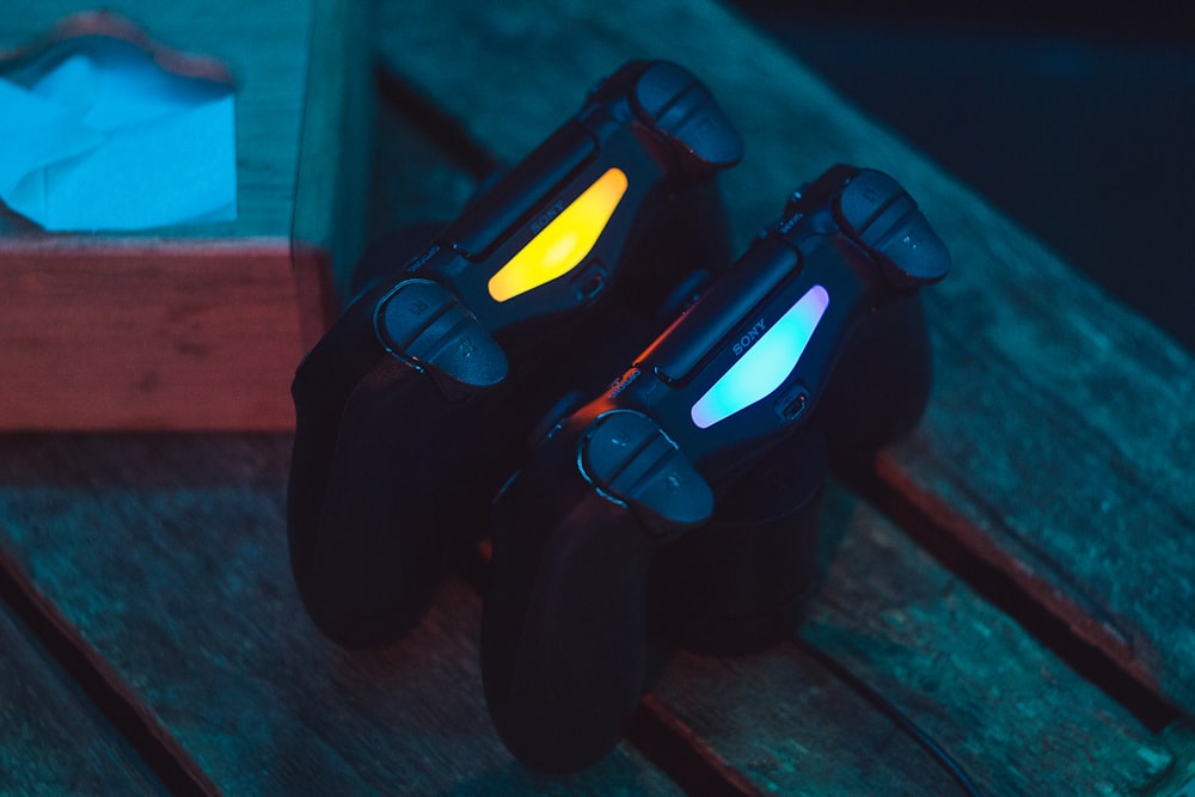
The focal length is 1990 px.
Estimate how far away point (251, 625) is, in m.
0.51
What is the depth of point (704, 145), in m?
0.49
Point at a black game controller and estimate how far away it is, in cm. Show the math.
Position in the image: (702, 467)
Edge pixels: (501, 735), (912, 200)
Span in pixels = √((912 − 501)² + (735 − 200)²) = 675 px
Real span ≈ 15.5 cm
Depth = focal length × real span / span in pixels = 1990 × 15.5 / 675 = 45.7 cm
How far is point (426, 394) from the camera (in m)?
0.45
